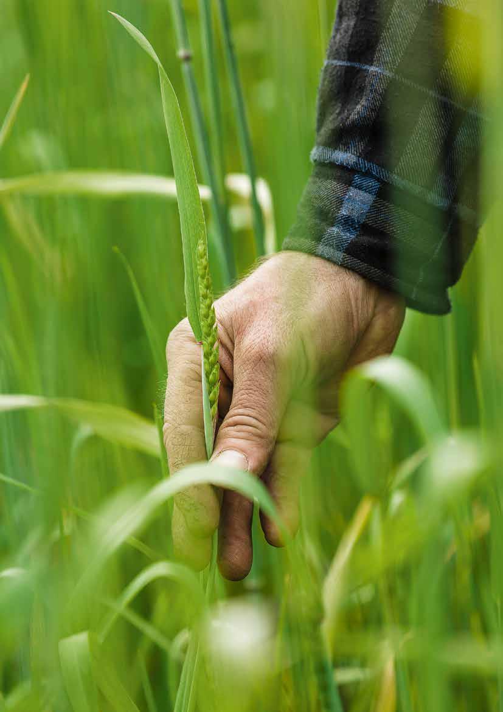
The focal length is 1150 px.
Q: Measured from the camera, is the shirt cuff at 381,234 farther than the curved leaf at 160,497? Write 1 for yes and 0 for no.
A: 1
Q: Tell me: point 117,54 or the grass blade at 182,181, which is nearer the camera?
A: The grass blade at 182,181.
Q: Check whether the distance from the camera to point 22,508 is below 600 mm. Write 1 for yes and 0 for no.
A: 0
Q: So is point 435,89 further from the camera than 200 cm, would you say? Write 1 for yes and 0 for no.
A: 0
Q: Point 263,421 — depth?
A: 68.9 cm.
